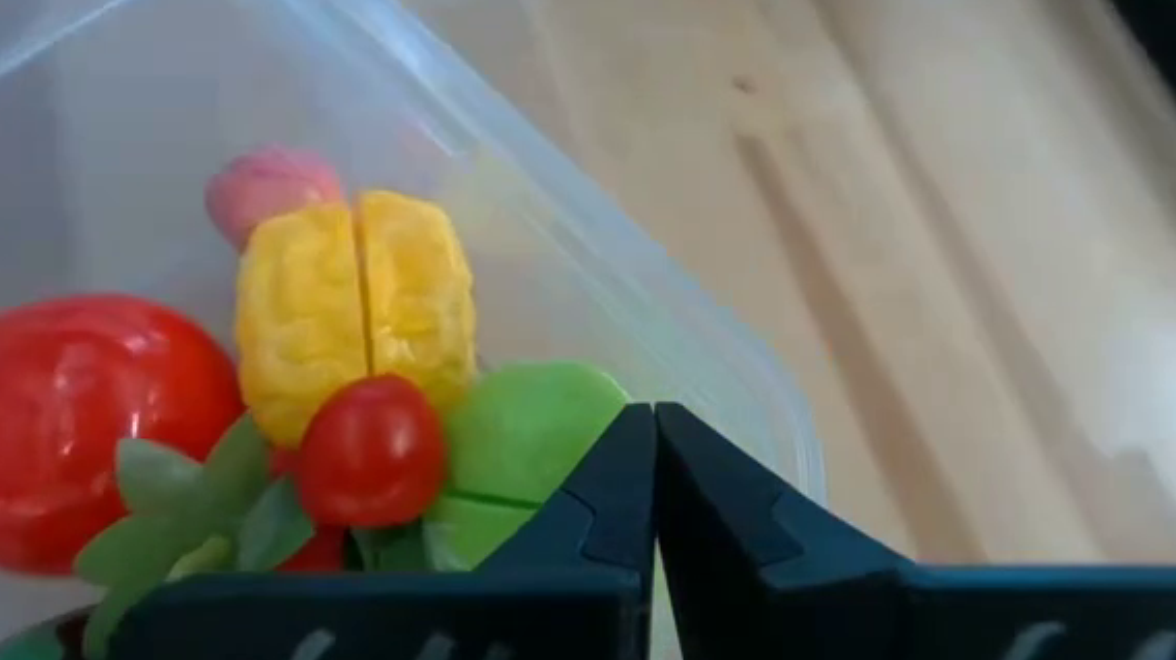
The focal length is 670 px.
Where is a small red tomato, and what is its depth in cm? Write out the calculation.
Pixel: (369, 454)
Edge pixels: (352, 386), (387, 526)
Apparent span = √((387 − 352)² + (526 − 386)²) = 144 px
Real span ≈ 2.5 cm
Depth = focal length × real span / apparent span = 670 × 2.5 / 144 = 11.6 cm
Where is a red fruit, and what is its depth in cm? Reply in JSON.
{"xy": [46, 418], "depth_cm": 12.4}
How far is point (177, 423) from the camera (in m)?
0.131
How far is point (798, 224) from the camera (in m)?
0.190
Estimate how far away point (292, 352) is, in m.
0.121
